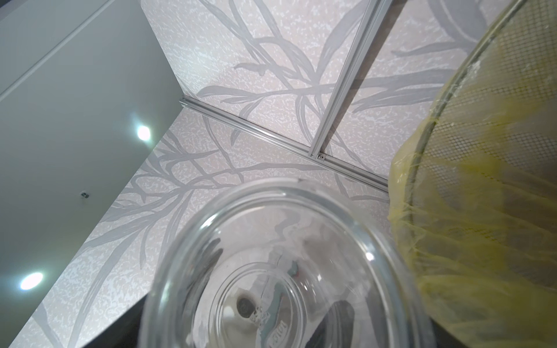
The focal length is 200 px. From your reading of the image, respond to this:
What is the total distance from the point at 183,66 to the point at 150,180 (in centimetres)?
37.7

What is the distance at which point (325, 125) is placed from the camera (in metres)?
0.54

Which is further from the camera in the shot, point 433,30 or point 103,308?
point 103,308

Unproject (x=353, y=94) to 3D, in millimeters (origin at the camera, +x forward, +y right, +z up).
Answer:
(460, 191, 178)

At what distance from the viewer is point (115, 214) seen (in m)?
0.64

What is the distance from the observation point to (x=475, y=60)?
0.19 m

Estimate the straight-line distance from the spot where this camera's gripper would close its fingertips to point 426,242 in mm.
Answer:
144

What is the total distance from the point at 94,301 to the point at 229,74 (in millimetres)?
718

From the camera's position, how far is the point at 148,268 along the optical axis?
0.58 m

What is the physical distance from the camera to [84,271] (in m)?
0.57

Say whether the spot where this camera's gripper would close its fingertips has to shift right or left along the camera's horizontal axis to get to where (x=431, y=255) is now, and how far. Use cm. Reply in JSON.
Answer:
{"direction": "right", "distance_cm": 12.4}

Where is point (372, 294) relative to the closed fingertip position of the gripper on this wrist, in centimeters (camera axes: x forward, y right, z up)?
(-0.3, 4.7, -0.2)

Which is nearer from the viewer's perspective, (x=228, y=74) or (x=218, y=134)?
(x=228, y=74)

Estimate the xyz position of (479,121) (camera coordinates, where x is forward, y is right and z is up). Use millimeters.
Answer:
(202, 215, 52)

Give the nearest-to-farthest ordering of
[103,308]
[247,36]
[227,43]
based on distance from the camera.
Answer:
[247,36] < [227,43] < [103,308]

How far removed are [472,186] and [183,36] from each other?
67.2 centimetres

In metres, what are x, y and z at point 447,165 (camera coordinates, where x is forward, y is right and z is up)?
(0.209, 0.189, 0.010)

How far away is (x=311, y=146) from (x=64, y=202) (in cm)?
155.2

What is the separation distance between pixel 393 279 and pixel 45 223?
1752mm

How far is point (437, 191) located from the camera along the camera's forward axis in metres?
0.20

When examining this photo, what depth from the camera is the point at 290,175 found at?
699 millimetres

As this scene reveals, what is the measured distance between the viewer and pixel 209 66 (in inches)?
23.19

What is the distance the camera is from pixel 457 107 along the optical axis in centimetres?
20.6

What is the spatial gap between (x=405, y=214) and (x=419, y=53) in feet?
1.00

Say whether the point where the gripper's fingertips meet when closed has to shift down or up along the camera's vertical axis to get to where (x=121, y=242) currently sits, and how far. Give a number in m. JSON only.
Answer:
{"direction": "down", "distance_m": 0.144}

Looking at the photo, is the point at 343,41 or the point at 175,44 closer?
the point at 343,41

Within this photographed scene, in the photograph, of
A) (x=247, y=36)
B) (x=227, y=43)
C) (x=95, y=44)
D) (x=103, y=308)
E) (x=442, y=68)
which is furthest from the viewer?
(x=95, y=44)
